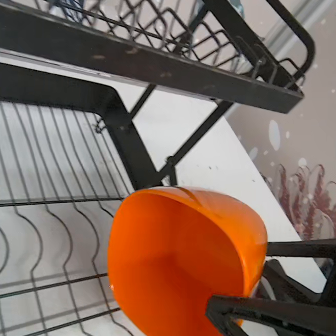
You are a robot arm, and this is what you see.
the spot at (114,236) depth estimate: 26.5 centimeters
viewer distance to the spot at (36,273): 31.7 centimeters
less depth (the spot at (237,247) vs the spot at (333,151)): The spot at (237,247)
